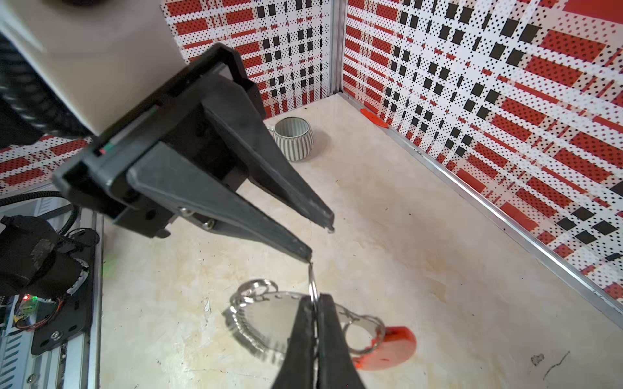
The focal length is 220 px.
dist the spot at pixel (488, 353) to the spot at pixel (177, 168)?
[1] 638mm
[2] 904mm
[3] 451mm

3

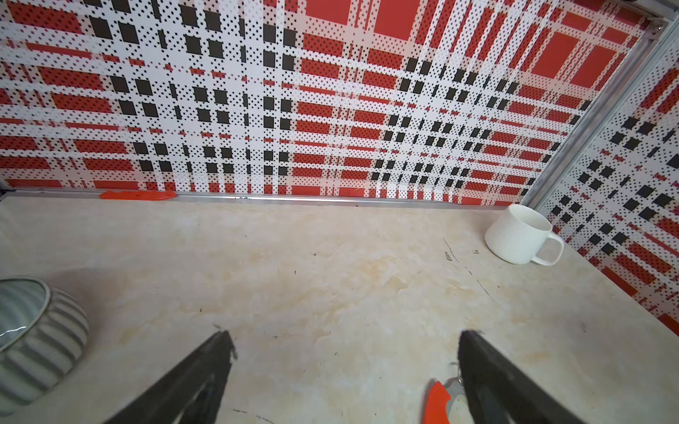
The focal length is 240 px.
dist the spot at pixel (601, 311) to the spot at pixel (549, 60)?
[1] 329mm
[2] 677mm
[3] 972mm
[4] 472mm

4

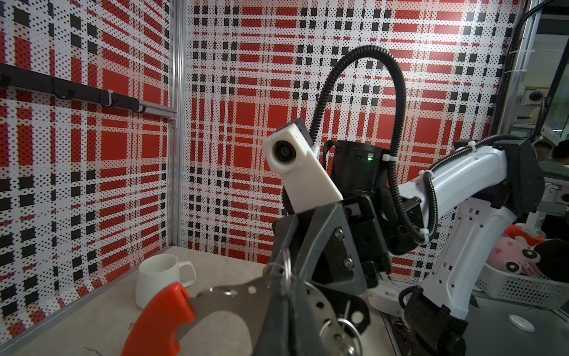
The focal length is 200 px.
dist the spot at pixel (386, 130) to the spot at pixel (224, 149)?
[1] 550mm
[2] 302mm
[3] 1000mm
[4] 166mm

1

